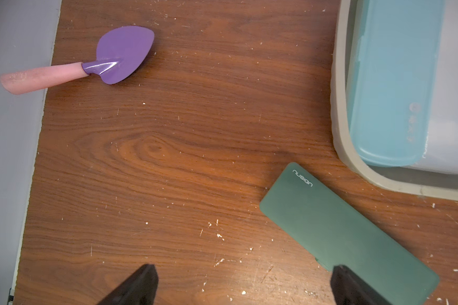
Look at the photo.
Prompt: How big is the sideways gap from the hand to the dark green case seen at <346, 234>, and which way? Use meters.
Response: Right by 0.117 m.

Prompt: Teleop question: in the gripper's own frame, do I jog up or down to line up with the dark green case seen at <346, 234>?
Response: Down.

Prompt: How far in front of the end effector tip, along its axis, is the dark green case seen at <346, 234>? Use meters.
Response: Approximately 0.082 m.

